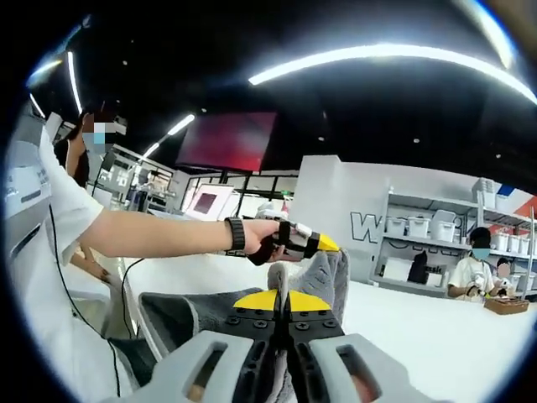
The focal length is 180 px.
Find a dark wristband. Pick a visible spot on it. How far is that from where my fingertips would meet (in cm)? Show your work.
Where the fingertips would meet: at (292, 282), depth ≈ 12.8 cm
Dark wristband: at (237, 234), depth ≈ 30.2 cm
Ahead = object depth − fingertip depth = 30.2 − 12.8 = 17.4 cm
Right of the fingertips ≈ -8.0 cm
Down from the fingertips ≈ -1.2 cm
Distance = √(ahead² + right² + down²) = √(17.4² + (-8.0)² + (-1.2)²) = 19.2 cm
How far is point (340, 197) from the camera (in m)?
2.96
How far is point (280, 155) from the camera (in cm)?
381.2
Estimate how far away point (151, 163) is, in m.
4.67
